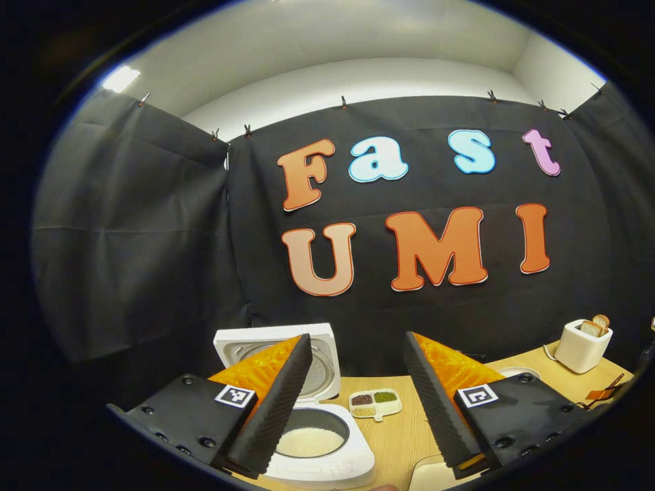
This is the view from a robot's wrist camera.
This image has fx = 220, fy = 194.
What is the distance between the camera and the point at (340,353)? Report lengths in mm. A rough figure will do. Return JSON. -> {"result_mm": 842}
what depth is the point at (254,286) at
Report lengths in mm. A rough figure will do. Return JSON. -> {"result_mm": 1018}
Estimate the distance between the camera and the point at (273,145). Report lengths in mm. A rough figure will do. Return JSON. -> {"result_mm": 996}
